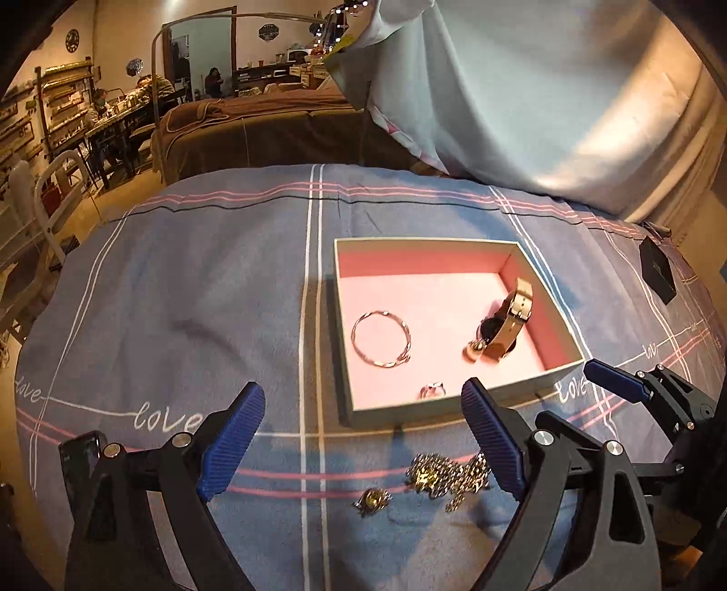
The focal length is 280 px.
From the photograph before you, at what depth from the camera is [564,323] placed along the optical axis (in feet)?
0.664

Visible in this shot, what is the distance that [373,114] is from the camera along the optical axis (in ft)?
1.407

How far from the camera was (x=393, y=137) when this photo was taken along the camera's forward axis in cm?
45.6

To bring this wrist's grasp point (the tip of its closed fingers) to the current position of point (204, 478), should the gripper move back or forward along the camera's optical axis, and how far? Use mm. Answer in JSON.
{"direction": "back", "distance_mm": 73}

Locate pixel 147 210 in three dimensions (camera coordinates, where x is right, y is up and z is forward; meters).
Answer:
(-0.315, 0.140, 0.300)

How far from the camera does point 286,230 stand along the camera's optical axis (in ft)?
1.003

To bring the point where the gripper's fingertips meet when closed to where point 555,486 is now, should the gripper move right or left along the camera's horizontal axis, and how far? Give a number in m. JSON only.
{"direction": "right", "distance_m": 0.050}

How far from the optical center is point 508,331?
0.682 feet

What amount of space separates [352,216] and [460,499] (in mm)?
320

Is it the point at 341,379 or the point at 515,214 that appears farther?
the point at 515,214

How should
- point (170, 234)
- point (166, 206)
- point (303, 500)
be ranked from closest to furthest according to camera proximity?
point (303, 500) < point (170, 234) < point (166, 206)

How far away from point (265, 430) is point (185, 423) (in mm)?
63

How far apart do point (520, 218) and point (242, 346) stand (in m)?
0.432

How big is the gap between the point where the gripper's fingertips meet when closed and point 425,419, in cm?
9.4

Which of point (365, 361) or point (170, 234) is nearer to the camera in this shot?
point (365, 361)

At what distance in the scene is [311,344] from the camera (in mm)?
226

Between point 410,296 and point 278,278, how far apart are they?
0.131 meters

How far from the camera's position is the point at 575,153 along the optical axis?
363 mm

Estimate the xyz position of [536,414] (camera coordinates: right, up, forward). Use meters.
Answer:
(0.153, -0.095, 0.198)

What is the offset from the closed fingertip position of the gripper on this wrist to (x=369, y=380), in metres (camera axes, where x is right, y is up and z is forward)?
(0.005, -0.023, 0.081)

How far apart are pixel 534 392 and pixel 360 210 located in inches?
11.43

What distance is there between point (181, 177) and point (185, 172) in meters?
0.025

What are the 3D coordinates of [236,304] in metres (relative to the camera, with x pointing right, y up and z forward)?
(-0.117, 0.002, 0.240)

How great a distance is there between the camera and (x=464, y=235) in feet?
1.097

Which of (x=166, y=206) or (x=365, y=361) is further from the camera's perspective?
(x=166, y=206)

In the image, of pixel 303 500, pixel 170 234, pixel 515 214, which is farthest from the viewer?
pixel 515 214

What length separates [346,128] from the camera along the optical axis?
91.4cm
